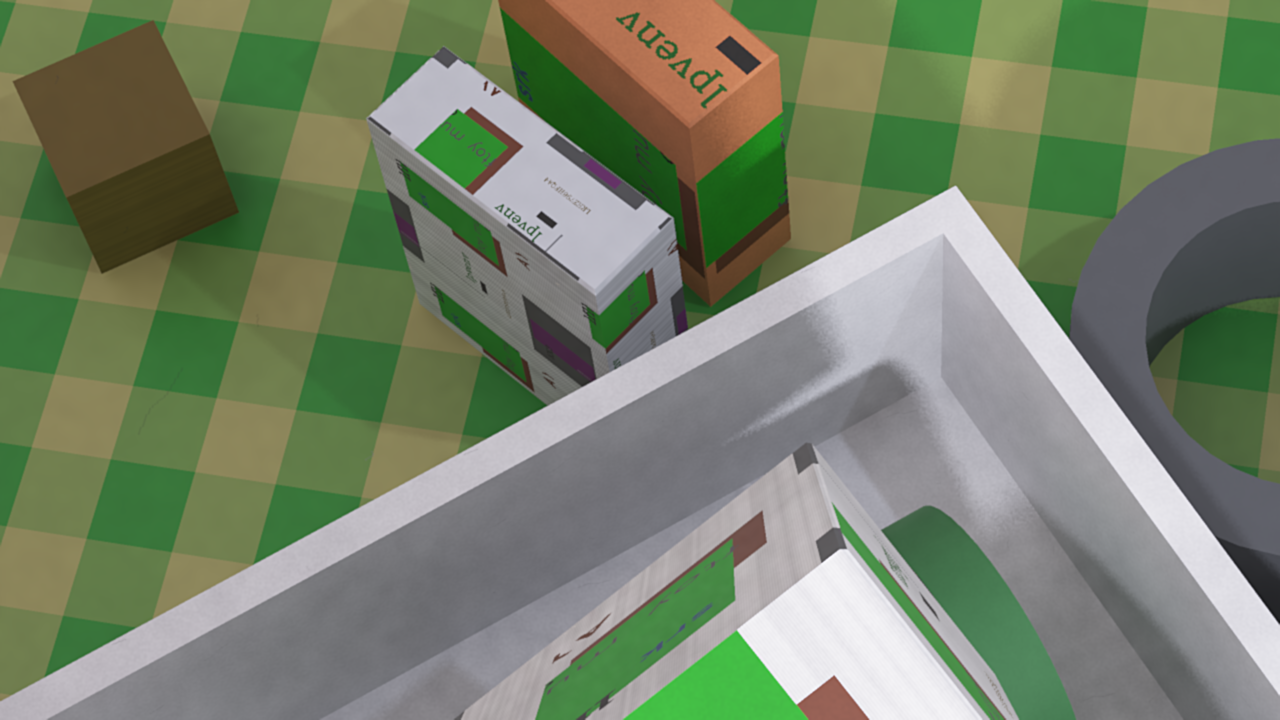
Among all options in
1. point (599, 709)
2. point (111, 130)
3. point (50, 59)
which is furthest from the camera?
point (50, 59)

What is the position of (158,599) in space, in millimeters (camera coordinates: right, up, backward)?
(-119, -59, -781)

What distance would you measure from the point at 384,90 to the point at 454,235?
10.7 cm

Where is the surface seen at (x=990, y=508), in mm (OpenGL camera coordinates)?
(86, -36, -772)

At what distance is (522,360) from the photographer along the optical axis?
0.784m

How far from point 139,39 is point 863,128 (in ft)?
0.620

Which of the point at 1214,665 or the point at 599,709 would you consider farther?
the point at 1214,665

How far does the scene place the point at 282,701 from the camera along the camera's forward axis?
741mm

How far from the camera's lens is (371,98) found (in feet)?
2.771

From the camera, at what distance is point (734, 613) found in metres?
0.488

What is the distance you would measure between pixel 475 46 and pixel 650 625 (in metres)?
0.330

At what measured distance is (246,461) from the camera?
79.7cm

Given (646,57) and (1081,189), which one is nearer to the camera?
(646,57)

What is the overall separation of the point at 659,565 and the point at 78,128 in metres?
0.247

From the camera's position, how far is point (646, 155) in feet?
2.517

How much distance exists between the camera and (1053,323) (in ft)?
2.339

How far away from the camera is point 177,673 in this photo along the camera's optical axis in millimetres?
702

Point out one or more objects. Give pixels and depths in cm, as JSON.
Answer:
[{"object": "cube", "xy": [127, 146], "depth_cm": 79.7}]
